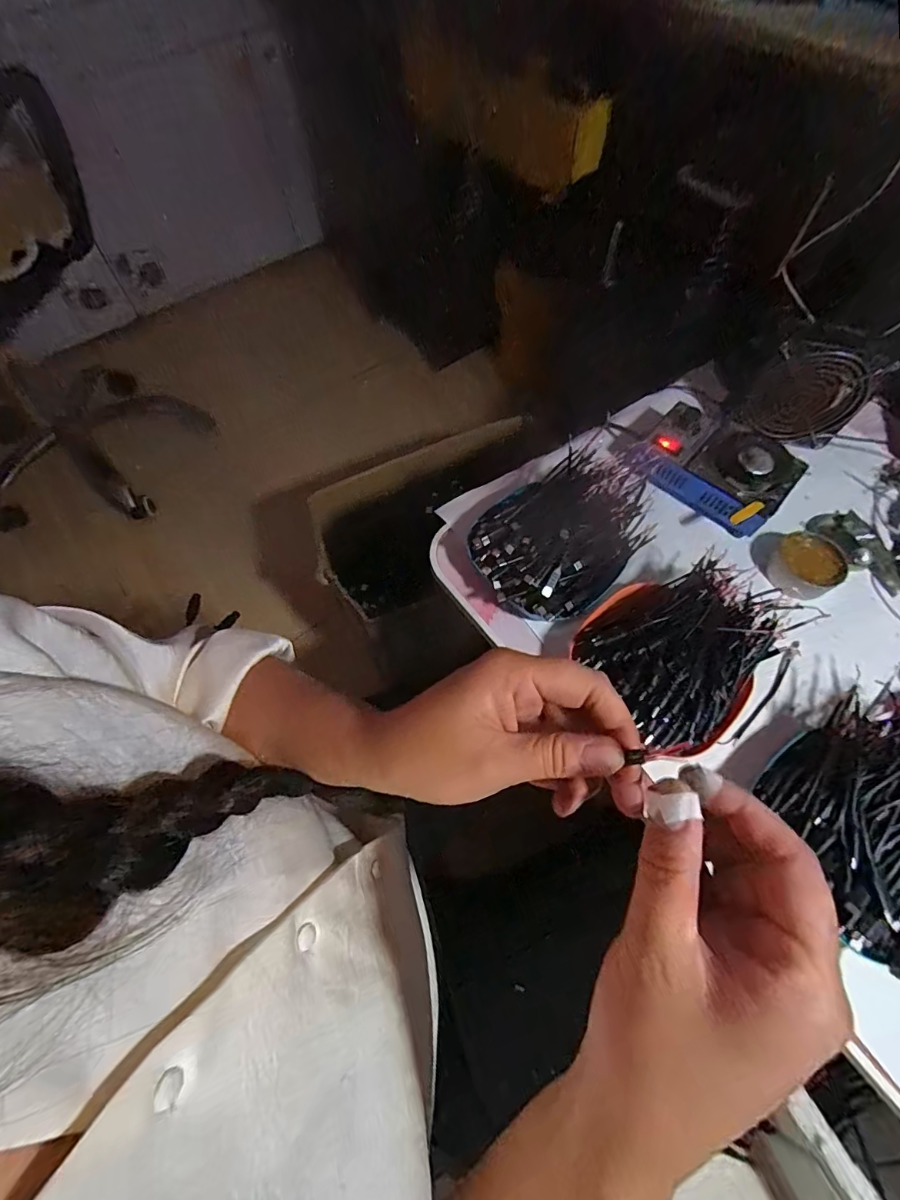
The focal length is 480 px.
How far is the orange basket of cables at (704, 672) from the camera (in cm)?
41.0
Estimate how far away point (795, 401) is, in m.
0.516
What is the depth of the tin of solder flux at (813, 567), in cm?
47.5
